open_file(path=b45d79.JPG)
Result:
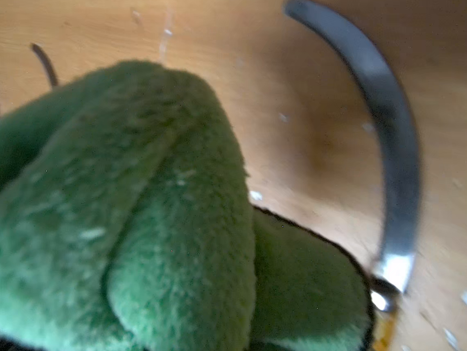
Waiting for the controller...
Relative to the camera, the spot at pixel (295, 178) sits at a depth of 7.6 in.
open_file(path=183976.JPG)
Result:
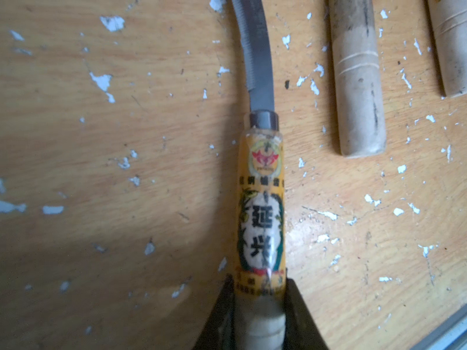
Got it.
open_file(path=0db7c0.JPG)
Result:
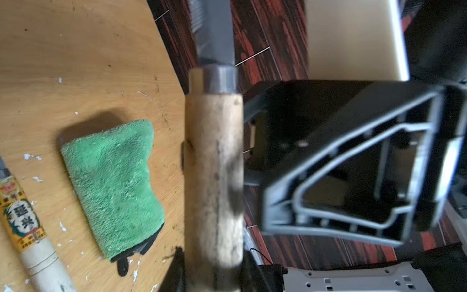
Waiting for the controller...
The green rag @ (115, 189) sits 9.9 in from the camera.
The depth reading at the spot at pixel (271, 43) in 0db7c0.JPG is 22.7 in.
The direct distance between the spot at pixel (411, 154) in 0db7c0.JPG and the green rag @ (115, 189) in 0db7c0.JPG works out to 10.5 in.
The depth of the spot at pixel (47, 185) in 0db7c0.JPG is 8.6 in.
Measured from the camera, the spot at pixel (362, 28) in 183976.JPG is 3.8 in away.
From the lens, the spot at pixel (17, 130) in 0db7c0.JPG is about 8.1 in away.
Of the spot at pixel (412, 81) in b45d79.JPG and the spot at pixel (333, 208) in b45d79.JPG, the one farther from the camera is the spot at pixel (333, 208) in b45d79.JPG.
